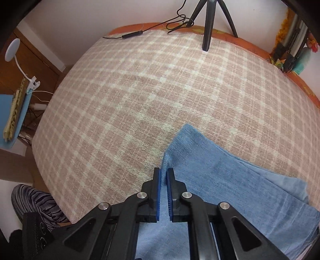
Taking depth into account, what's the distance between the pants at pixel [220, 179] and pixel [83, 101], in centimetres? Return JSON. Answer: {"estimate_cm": 30.6}
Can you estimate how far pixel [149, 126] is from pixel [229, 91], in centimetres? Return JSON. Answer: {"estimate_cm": 14.8}
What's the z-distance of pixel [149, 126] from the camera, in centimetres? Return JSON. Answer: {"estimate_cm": 18.7}
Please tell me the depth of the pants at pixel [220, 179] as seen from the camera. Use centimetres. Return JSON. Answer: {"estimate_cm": 14.3}
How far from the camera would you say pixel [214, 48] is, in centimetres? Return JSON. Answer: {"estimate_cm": 20.8}
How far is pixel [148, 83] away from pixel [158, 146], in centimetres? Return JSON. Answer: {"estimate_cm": 11.6}
